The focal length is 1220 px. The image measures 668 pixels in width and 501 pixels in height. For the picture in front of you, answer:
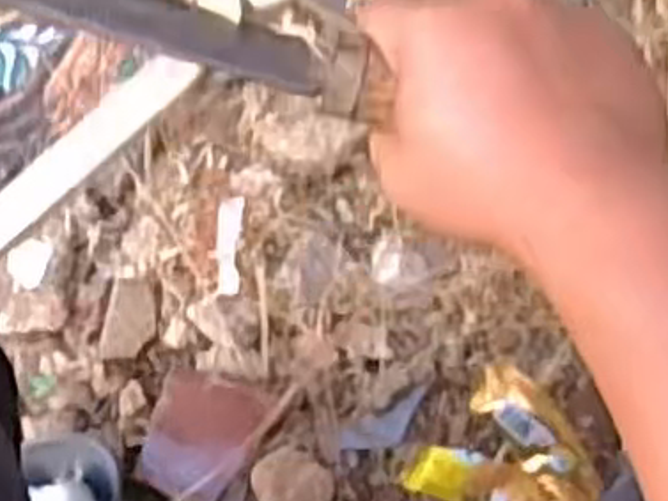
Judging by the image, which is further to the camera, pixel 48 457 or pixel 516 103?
pixel 48 457

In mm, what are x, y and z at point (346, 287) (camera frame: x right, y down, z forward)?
(8, 25, 822)

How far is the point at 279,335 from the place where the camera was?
831 mm

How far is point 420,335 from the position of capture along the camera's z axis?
0.840m

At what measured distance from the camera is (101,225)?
846 millimetres

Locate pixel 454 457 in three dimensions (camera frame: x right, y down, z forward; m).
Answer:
(0.078, 0.134, 0.789)

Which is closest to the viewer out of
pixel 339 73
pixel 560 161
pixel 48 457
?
pixel 560 161

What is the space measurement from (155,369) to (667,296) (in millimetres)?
522

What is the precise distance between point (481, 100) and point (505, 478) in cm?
43.0

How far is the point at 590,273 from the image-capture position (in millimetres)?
380

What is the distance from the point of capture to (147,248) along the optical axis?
0.832 m

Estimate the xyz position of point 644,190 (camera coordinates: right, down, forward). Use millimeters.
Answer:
(96, -19, 381)

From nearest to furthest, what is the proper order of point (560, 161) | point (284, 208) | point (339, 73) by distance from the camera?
point (560, 161) < point (339, 73) < point (284, 208)

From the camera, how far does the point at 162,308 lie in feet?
2.774

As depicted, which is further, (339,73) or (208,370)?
(208,370)

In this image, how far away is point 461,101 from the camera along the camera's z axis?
0.412 m

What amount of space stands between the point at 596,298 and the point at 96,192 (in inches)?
21.03

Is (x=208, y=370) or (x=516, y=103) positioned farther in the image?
(x=208, y=370)

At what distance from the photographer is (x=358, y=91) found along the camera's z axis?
447 millimetres

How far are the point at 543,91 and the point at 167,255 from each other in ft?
1.521

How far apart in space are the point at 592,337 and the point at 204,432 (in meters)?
0.454

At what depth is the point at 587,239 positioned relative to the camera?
381mm

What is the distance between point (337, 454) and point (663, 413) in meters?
0.472
